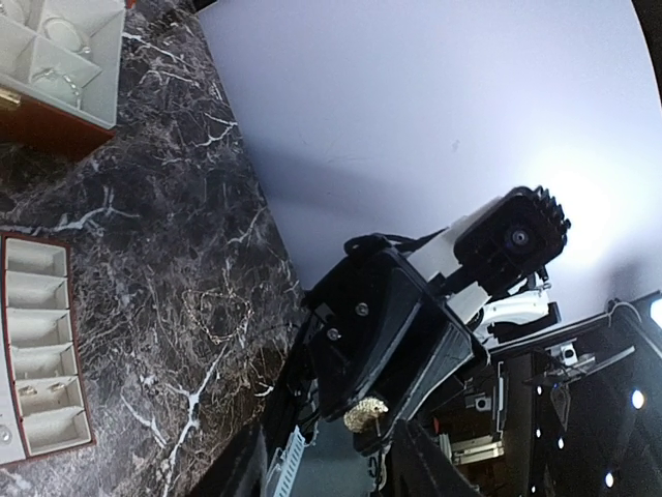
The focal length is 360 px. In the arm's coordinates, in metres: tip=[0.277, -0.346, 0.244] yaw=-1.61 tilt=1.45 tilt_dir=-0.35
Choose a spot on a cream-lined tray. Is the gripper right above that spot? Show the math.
Cream-lined tray: pixel (47, 419)
Spot straight below the gripper: (331, 437)
Gap right in the picture ≈ 0.019 m, after correcting for the viewing angle (in raw pixels, the point is left of the landing spot)
Gap up in the picture ≈ 0.016 m
Picture right, in the arm's axes = (cos(yaw), sin(yaw)) = (cos(-1.61), sin(-1.61)) = (-0.039, -0.999)
Picture up, in the arm's axes = (-sin(yaw), cos(yaw)) = (0.999, -0.039)
Move = gap right × picture right + gap up × picture up = 0.019 × (-0.039, -0.999) + 0.016 × (0.999, -0.039) = (0.015, -0.020) m
Target = tip + move = (0.277, -0.346) + (0.015, -0.020) = (0.292, -0.366) m
Distance to move = √(0.015² + (-0.020)²) = 0.025 m
Lined up (within 0.02 m)? 0.025 ≥ 0.02, so no
